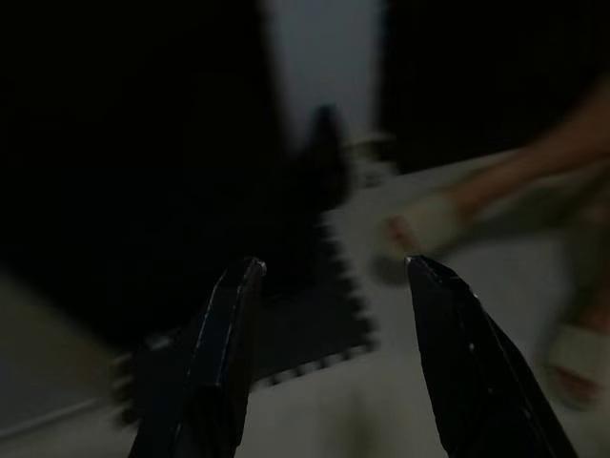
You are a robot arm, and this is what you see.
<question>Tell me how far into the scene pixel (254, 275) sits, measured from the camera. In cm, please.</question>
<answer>9.7</answer>
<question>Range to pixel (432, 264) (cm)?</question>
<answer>9.9</answer>
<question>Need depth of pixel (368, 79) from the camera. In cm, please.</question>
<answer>98.5</answer>
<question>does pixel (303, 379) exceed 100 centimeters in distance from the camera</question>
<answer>no</answer>
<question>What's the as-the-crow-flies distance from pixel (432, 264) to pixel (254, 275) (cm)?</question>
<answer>4.5</answer>
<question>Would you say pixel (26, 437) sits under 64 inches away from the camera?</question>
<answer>yes</answer>
